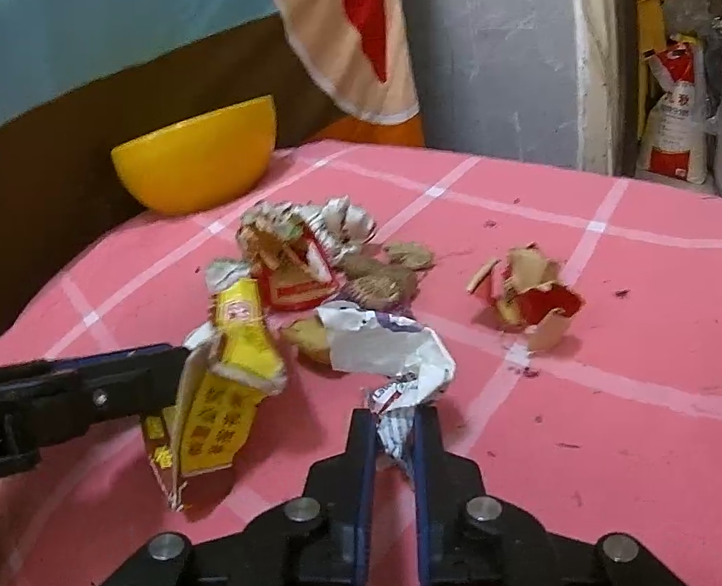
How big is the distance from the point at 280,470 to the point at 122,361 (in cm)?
6.2

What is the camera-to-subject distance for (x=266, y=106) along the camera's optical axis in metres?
0.306

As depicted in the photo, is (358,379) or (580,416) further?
(358,379)

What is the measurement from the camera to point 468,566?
6.3cm

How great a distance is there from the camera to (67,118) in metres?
0.265

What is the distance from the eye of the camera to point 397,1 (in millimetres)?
465

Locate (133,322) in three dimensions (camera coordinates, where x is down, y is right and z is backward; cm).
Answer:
(1.5, -12.6, -22.0)

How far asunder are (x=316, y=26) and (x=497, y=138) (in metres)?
0.364

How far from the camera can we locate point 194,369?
0.114m

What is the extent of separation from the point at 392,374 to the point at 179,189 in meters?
0.238

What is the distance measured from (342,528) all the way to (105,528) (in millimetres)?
108

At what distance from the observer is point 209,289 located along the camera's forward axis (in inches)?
8.58

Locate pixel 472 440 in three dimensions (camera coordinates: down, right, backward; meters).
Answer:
(0.046, 0.034, -0.129)

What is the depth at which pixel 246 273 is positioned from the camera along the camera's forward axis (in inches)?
8.16

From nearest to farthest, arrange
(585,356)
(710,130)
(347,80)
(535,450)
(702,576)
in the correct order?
(702,576) → (535,450) → (585,356) → (347,80) → (710,130)

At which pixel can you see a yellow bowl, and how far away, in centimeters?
[197,160], 28.0 centimeters

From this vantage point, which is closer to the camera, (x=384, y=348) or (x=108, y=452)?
(x=384, y=348)

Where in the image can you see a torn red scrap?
(532, 296)

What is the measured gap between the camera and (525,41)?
53.3cm
